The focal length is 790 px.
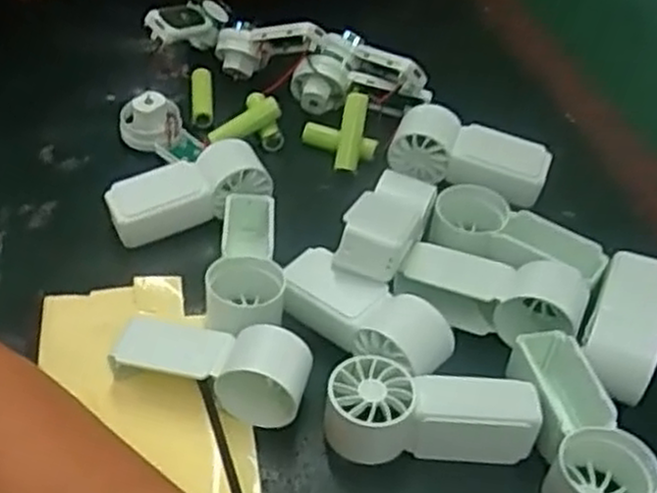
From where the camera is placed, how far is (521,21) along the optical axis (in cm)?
69.7

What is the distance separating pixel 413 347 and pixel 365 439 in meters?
0.062

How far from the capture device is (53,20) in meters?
0.654

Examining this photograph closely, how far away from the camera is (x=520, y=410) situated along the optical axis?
0.349 meters

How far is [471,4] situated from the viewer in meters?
0.678

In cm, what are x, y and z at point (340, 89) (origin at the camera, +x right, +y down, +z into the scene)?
(0.7, -10.5, 54.8)

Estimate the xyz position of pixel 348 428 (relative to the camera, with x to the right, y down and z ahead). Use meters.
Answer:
(0.008, 0.080, 0.345)

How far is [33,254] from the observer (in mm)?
449

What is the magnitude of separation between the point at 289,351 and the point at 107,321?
0.111 metres

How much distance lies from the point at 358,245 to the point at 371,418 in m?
0.093

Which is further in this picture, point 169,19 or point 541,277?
point 169,19

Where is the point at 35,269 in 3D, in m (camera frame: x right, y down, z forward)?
(-0.169, 0.013, 0.440)

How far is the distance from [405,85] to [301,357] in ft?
0.782

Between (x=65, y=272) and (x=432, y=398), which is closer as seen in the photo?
(x=432, y=398)

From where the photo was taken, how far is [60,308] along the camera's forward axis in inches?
16.15

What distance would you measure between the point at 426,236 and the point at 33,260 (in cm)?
22.6

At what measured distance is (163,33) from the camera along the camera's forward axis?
1.764 feet

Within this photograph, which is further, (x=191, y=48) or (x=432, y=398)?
(x=191, y=48)

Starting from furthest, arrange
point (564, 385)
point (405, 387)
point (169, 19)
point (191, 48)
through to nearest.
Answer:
1. point (191, 48)
2. point (169, 19)
3. point (564, 385)
4. point (405, 387)

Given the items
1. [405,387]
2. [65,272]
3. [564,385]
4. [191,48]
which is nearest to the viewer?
[405,387]

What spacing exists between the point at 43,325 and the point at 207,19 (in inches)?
10.67

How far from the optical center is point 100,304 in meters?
0.414

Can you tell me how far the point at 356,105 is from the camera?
1.685 feet
